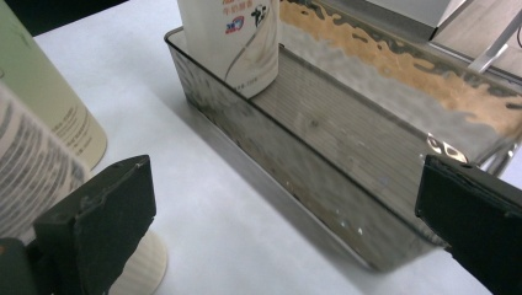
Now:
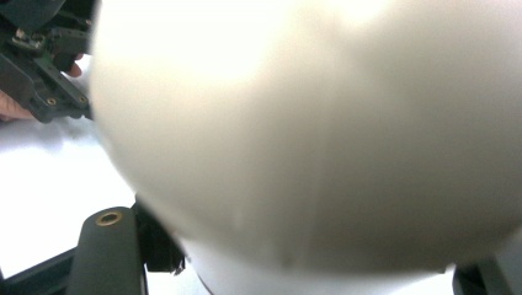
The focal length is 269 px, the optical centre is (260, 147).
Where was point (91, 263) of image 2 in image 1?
on the gripper
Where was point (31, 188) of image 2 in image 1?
out of view
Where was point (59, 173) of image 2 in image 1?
out of view
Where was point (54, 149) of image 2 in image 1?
out of view
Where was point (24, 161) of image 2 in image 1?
out of view
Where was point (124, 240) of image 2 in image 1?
on the gripper
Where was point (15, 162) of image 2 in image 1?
out of view
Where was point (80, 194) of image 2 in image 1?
out of view
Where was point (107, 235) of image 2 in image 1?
on the gripper
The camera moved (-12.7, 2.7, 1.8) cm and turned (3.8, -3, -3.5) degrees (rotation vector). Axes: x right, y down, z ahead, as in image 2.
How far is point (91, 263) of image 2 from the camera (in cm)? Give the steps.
Match in image 1: it moves with the camera, so can't triangulate
Estimated depth: about 5.4 cm
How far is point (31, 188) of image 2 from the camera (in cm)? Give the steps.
Match in image 1: out of view, so can't triangulate
Estimated depth: about 21.7 cm
